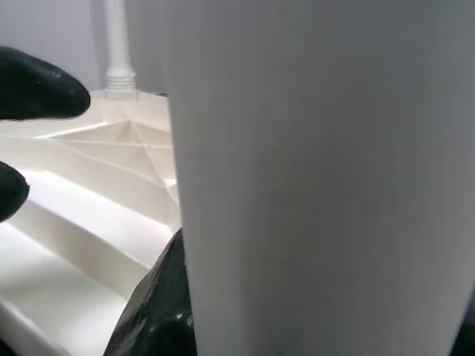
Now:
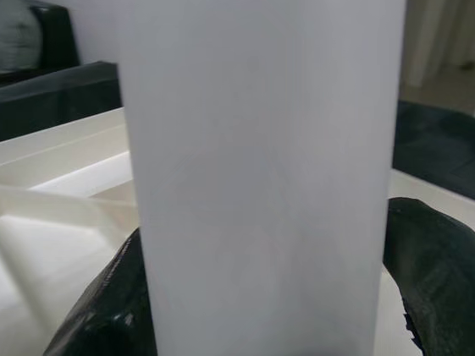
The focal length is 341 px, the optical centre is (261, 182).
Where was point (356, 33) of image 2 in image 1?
out of view
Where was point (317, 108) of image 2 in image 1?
out of view
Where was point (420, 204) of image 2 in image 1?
on the gripper
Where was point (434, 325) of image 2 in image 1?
on the gripper
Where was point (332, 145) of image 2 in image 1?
out of view
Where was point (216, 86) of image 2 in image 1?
out of view
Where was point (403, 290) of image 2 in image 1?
on the gripper
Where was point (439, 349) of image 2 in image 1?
on the gripper
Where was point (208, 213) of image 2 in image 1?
out of view
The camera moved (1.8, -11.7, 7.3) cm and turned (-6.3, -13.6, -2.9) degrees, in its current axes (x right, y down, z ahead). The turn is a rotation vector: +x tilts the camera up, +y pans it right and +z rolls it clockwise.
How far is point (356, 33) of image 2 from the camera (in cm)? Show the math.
In image 1: out of view, so can't triangulate
Depth by eye: about 5.5 cm
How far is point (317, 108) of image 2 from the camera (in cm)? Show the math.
In image 1: out of view, so can't triangulate
Depth by eye: about 5.5 cm
